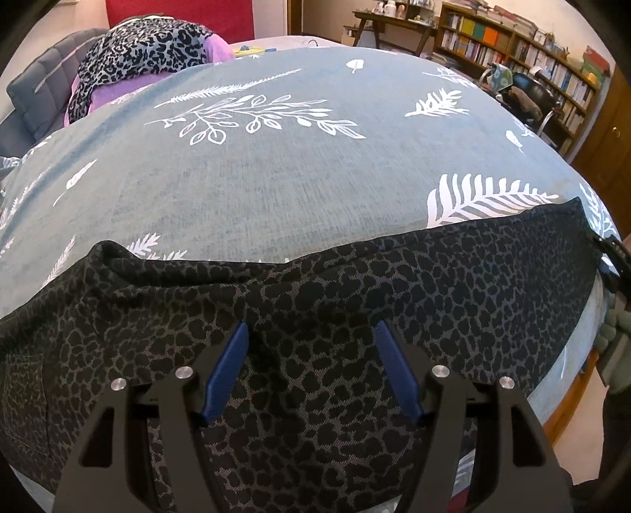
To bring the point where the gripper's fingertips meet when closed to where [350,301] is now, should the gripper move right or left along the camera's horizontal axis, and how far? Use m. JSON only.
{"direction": "right", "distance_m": 0.020}

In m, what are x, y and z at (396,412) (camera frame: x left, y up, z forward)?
(-0.045, -0.082, 0.106)

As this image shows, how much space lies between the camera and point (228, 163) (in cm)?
23.7

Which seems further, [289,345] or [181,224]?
[181,224]

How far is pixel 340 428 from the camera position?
10.3 cm

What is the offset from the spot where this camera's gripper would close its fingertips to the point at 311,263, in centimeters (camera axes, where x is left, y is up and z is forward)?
(0.1, 3.3, 1.0)

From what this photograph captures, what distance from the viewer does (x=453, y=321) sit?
0.433 ft

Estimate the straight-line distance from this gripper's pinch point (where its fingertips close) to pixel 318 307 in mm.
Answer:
12

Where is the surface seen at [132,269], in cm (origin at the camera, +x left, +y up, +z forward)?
(13.6, -0.7, 14.7)

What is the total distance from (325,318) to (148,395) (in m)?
0.093

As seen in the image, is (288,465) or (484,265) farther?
(484,265)

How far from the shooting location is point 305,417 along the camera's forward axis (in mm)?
107

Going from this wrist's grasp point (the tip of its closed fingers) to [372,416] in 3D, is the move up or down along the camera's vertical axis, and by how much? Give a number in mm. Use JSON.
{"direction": "down", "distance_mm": 47}

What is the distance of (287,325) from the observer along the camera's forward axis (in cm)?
12.3

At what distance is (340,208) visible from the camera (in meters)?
0.204

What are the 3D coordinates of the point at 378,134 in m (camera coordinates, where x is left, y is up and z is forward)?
(-0.086, 0.165, 0.280)

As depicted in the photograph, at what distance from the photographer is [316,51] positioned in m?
0.446

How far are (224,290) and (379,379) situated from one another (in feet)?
0.320

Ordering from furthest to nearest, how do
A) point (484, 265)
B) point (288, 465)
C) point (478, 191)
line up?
1. point (478, 191)
2. point (484, 265)
3. point (288, 465)

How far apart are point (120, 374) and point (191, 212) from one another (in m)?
0.148

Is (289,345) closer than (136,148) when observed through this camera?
Yes

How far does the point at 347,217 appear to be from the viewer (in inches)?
7.85

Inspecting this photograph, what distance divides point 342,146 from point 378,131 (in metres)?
0.073

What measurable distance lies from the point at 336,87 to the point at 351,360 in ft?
1.474

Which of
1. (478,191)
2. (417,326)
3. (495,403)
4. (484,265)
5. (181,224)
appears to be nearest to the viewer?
(495,403)

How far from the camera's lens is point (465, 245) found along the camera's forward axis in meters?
0.159

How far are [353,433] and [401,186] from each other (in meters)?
0.216
